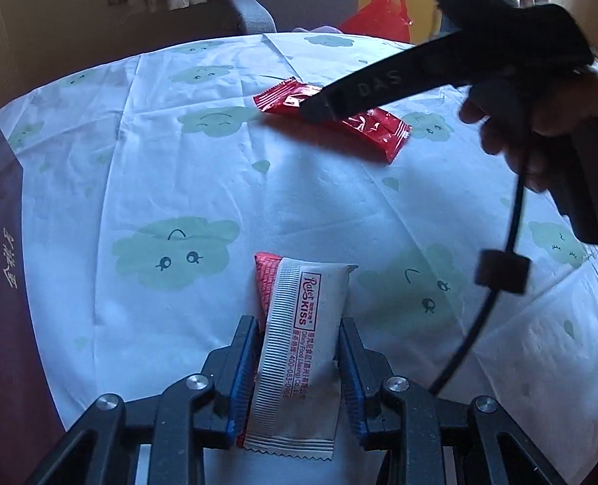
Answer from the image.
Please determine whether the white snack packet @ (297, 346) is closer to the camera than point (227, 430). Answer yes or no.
No
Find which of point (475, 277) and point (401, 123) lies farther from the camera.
Point (401, 123)
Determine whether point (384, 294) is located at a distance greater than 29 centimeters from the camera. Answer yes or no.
No
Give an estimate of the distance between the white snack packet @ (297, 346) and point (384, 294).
5.4 centimeters
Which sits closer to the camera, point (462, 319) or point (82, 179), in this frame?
Point (462, 319)
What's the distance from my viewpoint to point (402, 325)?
13.1 centimeters
